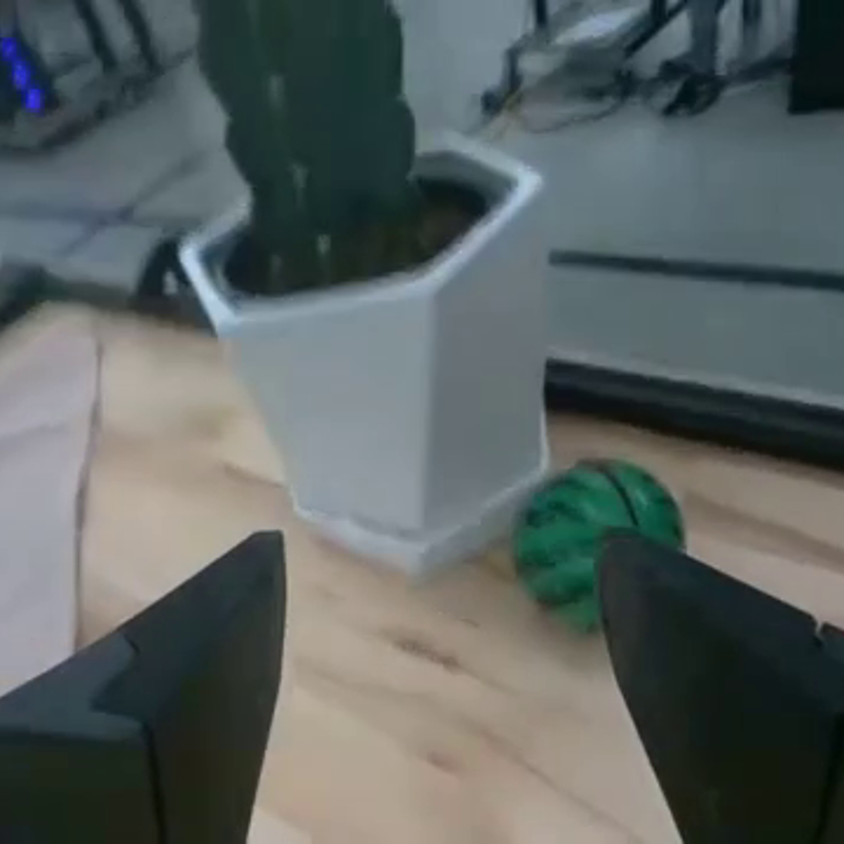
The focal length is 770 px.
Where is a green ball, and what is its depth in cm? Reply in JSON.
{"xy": [606, 495], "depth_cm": 27.1}
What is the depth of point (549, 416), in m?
0.386
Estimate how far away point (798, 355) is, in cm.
162.5
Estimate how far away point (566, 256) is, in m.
2.133
